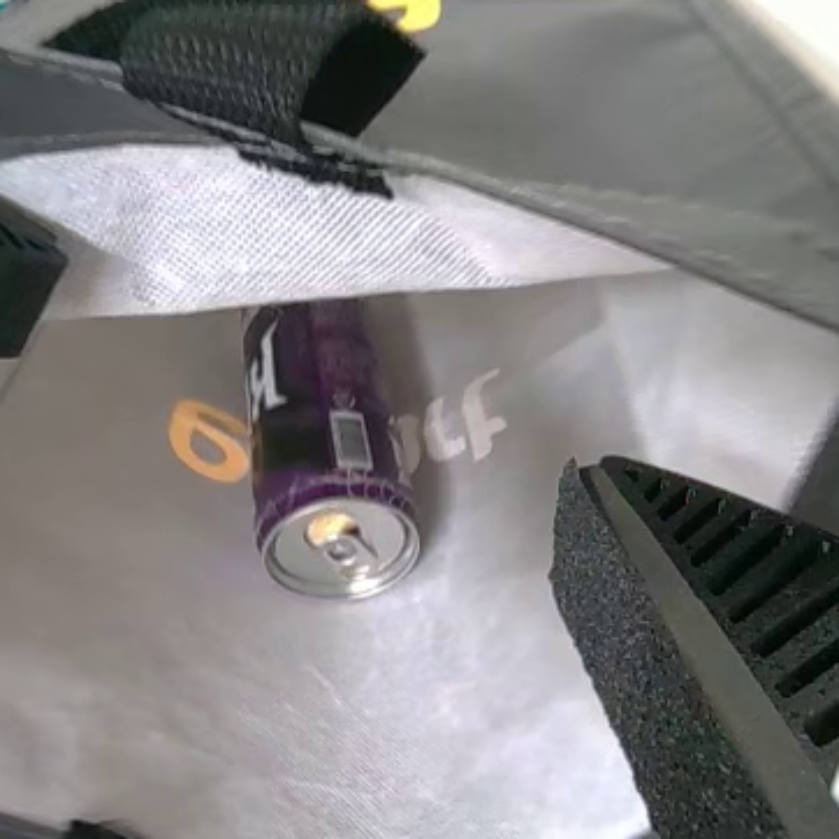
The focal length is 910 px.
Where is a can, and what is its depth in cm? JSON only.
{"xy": [337, 513], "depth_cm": 30.5}
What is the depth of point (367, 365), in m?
0.36
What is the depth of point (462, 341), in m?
0.37
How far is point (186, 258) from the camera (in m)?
0.17
